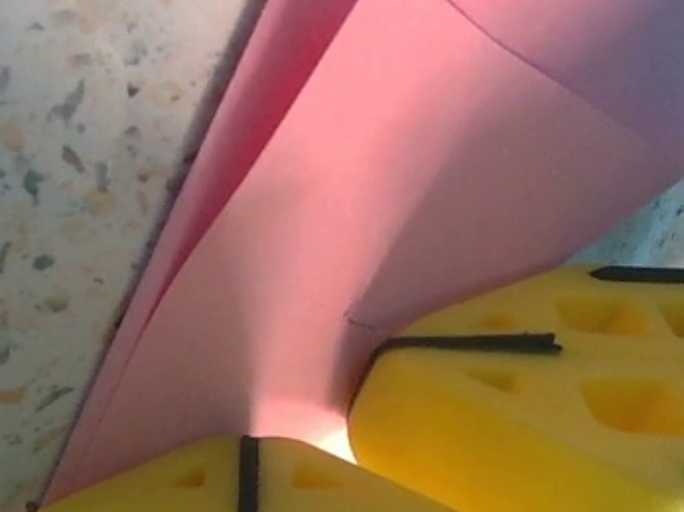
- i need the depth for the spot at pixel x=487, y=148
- The spot at pixel x=487, y=148 sits about 100 mm away.
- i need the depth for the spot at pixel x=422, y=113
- The spot at pixel x=422, y=113 sits about 88 mm away.
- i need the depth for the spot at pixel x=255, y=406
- The spot at pixel x=255, y=406 sits about 91 mm away.
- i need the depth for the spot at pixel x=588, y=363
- The spot at pixel x=588, y=363 sits about 95 mm away.
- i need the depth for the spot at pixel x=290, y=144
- The spot at pixel x=290, y=144 sits about 77 mm away.
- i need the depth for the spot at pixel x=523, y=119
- The spot at pixel x=523, y=119 sits about 102 mm away.
